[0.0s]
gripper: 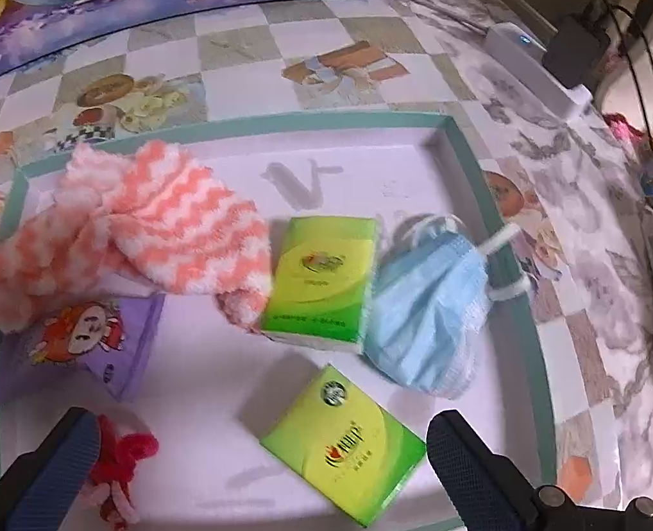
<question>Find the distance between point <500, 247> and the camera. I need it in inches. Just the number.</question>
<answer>8.3</answer>
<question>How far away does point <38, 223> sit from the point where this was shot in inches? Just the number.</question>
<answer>6.1</answer>
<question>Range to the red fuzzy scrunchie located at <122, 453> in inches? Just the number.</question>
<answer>6.0</answer>
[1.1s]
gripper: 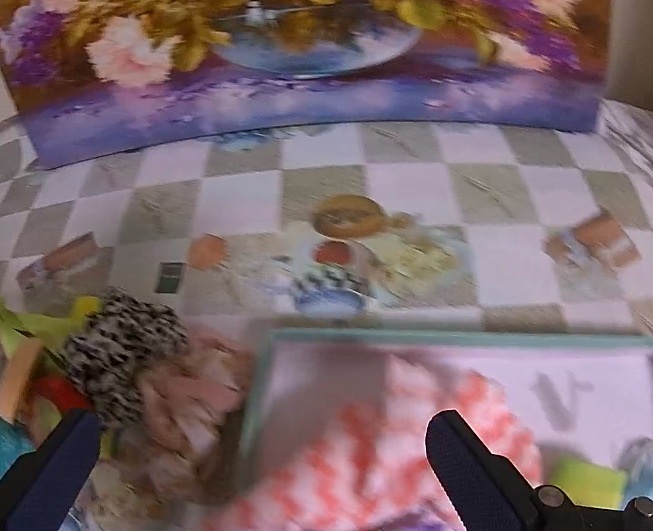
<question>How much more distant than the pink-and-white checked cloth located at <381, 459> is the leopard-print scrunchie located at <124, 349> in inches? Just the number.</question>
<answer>1.2</answer>
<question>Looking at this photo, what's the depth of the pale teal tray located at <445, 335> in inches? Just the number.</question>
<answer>8.4</answer>
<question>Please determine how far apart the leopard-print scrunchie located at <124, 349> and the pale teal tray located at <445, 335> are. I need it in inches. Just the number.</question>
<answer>6.8</answer>
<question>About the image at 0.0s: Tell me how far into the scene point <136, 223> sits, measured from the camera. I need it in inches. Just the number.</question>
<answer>6.5</answer>
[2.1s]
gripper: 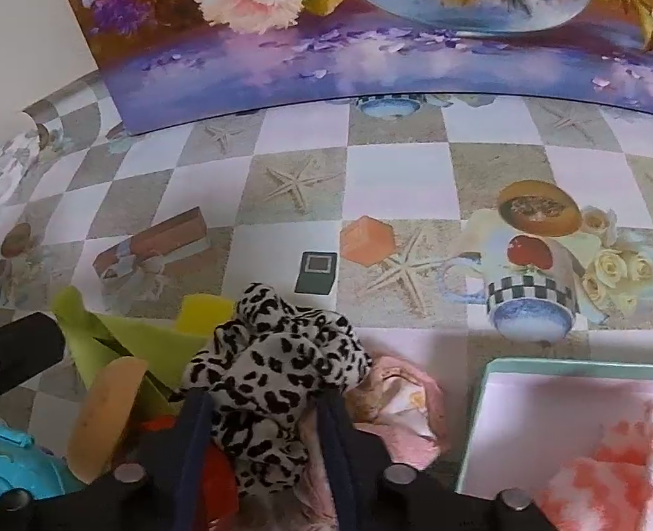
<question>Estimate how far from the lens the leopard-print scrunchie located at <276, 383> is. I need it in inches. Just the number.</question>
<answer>4.6</answer>
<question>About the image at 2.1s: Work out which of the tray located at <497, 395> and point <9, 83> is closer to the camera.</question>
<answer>tray located at <497, 395></answer>
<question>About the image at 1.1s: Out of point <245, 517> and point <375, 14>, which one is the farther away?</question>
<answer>point <375, 14></answer>
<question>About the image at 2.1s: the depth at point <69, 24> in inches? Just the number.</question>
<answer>12.1</answer>
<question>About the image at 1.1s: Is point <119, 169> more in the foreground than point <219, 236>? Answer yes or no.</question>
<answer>no</answer>
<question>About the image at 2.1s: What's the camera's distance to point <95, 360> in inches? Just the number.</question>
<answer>5.7</answer>
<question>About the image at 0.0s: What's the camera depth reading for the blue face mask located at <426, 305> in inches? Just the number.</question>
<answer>7.5</answer>
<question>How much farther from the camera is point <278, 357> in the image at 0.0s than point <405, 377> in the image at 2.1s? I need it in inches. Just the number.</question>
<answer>1.4</answer>
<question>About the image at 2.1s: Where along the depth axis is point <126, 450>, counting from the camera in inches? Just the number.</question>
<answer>4.1</answer>
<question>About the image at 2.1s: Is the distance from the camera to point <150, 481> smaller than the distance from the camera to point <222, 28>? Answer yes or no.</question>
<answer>yes</answer>
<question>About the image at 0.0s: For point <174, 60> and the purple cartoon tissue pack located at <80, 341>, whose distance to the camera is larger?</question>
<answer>point <174, 60></answer>
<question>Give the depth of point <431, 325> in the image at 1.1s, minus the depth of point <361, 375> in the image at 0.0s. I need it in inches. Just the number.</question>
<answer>1.8</answer>
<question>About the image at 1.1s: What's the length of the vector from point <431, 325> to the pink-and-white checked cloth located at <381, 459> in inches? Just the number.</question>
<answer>4.3</answer>
